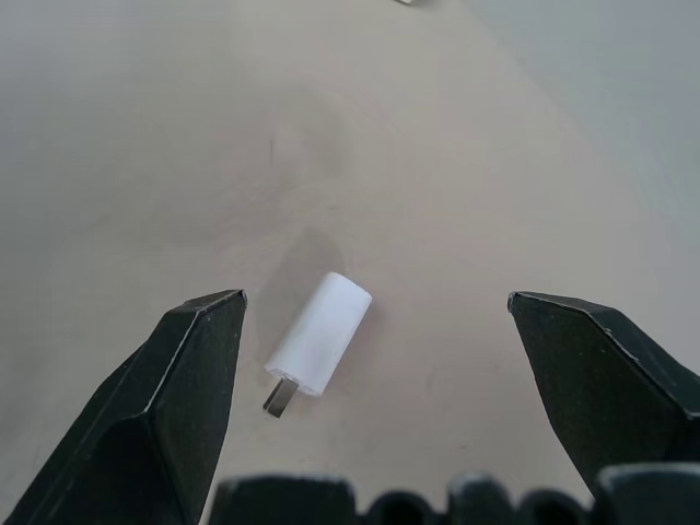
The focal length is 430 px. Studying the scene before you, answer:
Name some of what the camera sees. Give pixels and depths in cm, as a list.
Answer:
- small white boxy charger [319, 333]: 16.8 cm

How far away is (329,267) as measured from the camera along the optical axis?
20.0 cm

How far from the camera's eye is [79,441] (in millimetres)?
57

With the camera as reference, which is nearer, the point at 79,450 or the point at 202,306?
the point at 79,450

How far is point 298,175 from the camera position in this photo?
212 millimetres

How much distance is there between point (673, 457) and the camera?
0.059 m

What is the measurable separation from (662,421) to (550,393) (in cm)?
2.7

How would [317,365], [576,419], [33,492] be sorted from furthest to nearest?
[317,365]
[576,419]
[33,492]

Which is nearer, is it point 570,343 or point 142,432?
point 142,432

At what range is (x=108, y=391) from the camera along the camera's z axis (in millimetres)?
62

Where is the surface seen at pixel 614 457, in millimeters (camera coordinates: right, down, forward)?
(43, 32, 69)

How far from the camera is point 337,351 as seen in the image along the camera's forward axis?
0.553ft

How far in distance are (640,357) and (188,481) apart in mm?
73

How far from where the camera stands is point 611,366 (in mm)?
68

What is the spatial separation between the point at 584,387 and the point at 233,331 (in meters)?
0.071

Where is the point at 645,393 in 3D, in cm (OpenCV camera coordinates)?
(4.4, 1.9, 6.2)

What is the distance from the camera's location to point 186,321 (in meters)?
0.074

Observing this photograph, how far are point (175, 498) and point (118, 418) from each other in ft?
0.054
